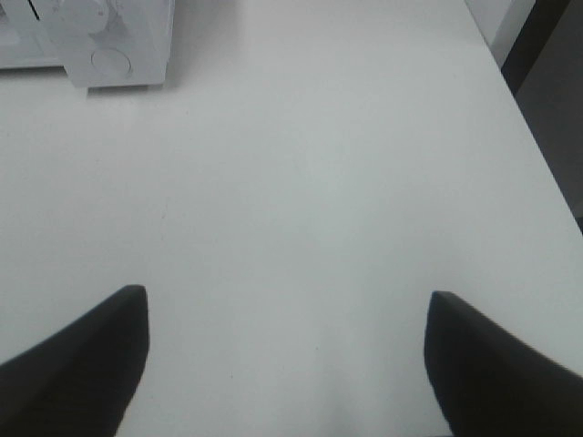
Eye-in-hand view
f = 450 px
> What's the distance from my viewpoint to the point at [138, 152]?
Roughly 43.6 cm.
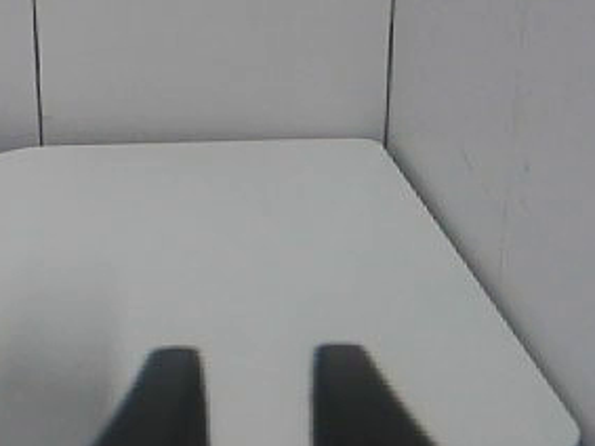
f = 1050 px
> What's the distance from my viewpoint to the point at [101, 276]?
Roughly 72.0 cm.
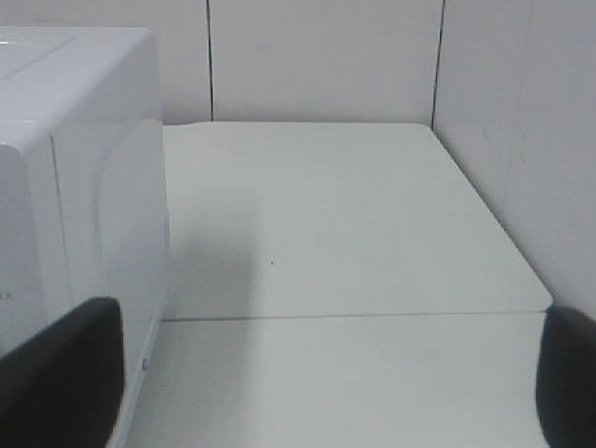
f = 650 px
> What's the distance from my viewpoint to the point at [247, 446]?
Roughly 45.6 cm.
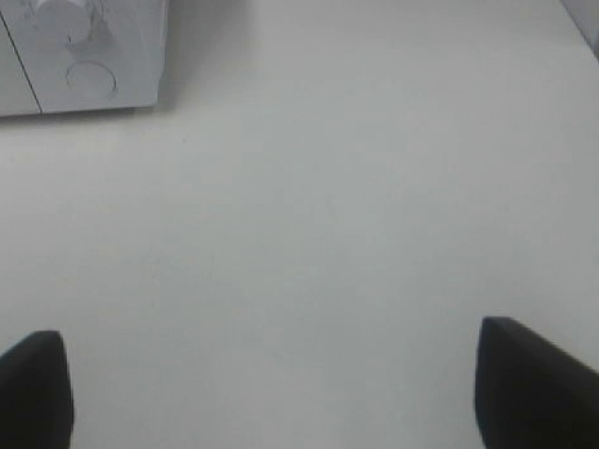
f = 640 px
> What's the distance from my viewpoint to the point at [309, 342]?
Roughly 39.3 cm.
